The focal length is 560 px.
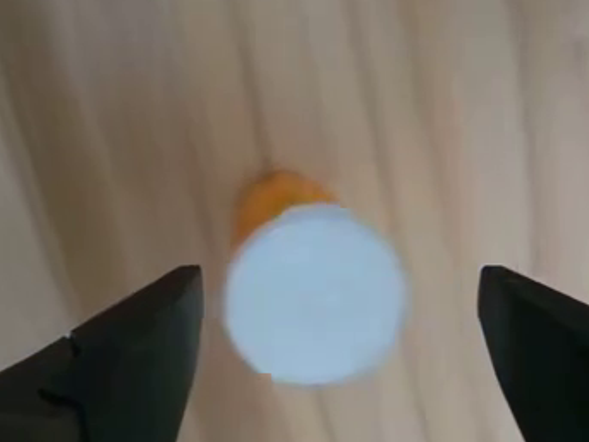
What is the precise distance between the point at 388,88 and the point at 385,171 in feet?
0.097

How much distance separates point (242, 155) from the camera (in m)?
0.192

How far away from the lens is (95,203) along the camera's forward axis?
0.621 feet

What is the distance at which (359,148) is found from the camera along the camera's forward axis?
198 mm

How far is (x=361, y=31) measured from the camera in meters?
0.186

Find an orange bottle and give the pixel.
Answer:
(313, 291)

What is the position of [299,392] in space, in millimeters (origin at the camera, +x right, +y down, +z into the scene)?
(2, 68, 224)

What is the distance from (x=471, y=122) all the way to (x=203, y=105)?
9.7 cm

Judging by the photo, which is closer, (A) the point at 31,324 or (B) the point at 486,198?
(A) the point at 31,324

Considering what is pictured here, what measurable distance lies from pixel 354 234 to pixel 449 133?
0.086m

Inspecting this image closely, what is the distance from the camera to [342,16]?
0.603ft

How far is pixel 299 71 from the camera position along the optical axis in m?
0.187

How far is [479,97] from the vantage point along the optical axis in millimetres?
199

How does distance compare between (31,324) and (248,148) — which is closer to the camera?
(31,324)

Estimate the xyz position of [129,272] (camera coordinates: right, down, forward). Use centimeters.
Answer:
(-5.8, 1.8, 19.8)

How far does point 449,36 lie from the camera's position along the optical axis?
191 mm

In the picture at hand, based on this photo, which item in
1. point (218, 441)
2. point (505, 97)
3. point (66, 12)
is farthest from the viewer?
point (218, 441)

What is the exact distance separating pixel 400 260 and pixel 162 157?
0.317ft
